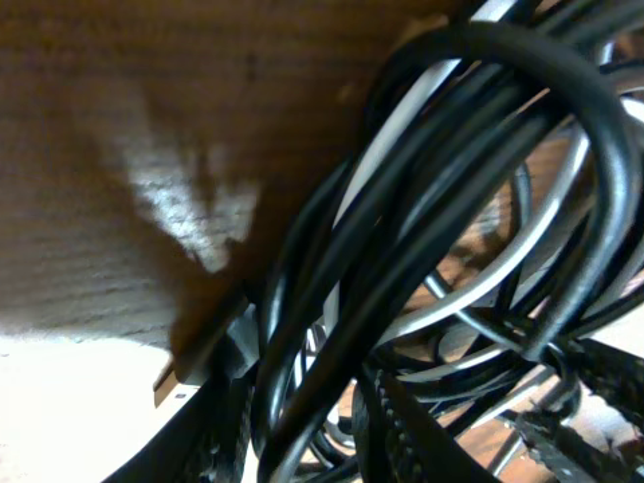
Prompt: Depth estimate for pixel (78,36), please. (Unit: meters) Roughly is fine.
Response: That's 0.05 meters.

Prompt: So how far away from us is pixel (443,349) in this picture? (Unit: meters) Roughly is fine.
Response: It's roughly 0.13 meters from the lens.

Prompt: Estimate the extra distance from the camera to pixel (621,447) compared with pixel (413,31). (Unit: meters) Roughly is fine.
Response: Around 0.31 meters deeper.

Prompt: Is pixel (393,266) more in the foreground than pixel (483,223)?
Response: yes

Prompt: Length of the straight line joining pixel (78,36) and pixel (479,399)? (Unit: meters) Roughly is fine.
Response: 0.14 meters or so.

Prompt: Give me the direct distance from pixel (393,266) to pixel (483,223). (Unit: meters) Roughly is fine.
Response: 0.05 meters

